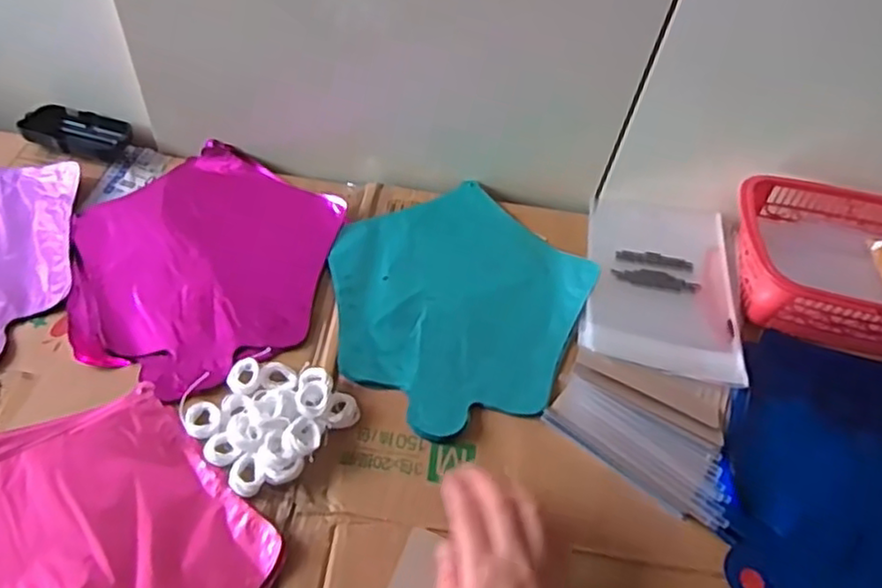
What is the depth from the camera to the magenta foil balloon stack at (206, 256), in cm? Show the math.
Opposite edges: (73, 221), (345, 221)
Actual span across the view ≈ 24.0 cm
Span in pixels = 345 − 73 = 272 px
Focal length ≈ 660 px
Distance = focal length × actual span ÷ span in pixels = 660 × 24.0 ÷ 272 = 58.2 cm
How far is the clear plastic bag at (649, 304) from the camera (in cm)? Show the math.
Opposite edges: (663, 205), (663, 371)
Actual span across the view ≈ 14.9 cm
Span in pixels = 371 − 205 = 166 px
Distance = focal length × actual span ÷ span in pixels = 660 × 14.9 ÷ 166 = 59.2 cm
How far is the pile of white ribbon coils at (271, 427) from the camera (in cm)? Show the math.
Opposite edges: (215, 467), (323, 368)
Actual span across the view ≈ 10.7 cm
Span in pixels = √((323 − 215)² + (467 − 368)²) = 147 px
Distance = focal length × actual span ÷ span in pixels = 660 × 10.7 ÷ 147 = 48.0 cm
